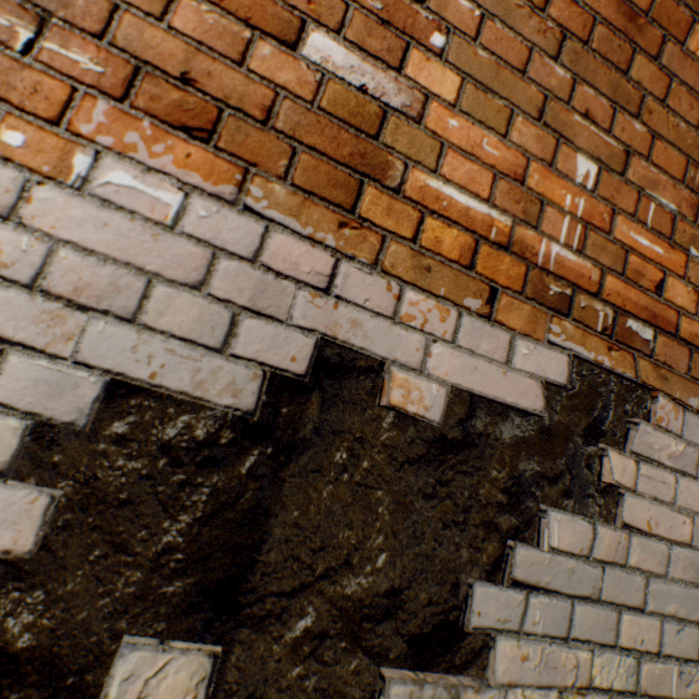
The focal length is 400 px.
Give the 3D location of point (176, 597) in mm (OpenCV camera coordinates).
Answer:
(-286, 408, 654)

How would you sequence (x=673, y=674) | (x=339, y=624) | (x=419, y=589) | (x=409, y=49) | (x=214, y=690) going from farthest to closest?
(x=673, y=674)
(x=409, y=49)
(x=419, y=589)
(x=339, y=624)
(x=214, y=690)

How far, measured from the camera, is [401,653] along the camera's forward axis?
0.78 m

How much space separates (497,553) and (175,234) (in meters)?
0.94

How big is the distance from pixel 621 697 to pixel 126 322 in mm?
1381

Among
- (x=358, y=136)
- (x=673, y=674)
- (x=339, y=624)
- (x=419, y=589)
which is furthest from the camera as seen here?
(x=673, y=674)

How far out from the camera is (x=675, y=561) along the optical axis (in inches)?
43.0

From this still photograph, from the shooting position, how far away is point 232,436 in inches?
28.1

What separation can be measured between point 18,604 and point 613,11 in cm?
188

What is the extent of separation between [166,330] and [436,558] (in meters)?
0.70

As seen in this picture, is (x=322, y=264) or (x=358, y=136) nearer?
(x=322, y=264)

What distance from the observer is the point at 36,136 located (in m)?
0.66

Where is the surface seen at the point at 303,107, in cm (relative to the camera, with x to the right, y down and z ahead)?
(-10, -51, 83)

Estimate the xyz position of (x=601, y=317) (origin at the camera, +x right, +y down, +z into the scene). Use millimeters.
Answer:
(674, -88, 1086)

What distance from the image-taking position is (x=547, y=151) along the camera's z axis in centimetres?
106

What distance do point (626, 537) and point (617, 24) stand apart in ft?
4.56

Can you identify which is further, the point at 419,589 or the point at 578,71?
the point at 578,71

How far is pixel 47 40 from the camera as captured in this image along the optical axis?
673mm

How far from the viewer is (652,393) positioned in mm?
1118

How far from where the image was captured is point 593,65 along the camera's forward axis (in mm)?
1115

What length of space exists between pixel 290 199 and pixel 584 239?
2.63ft

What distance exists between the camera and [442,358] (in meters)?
0.88
